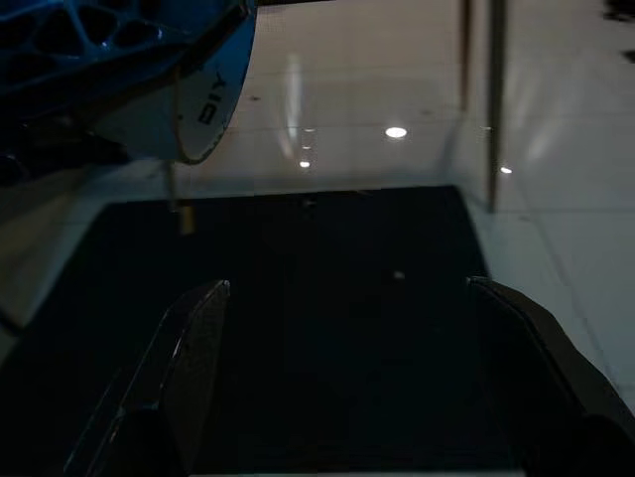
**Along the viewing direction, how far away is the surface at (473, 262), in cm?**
104.8cm

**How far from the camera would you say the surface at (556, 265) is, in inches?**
40.9in

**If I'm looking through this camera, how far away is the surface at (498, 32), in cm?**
89.3cm

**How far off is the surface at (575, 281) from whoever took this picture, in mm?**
1007mm

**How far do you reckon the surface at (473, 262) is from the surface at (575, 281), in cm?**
25.0cm

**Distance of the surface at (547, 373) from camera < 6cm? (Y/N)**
N

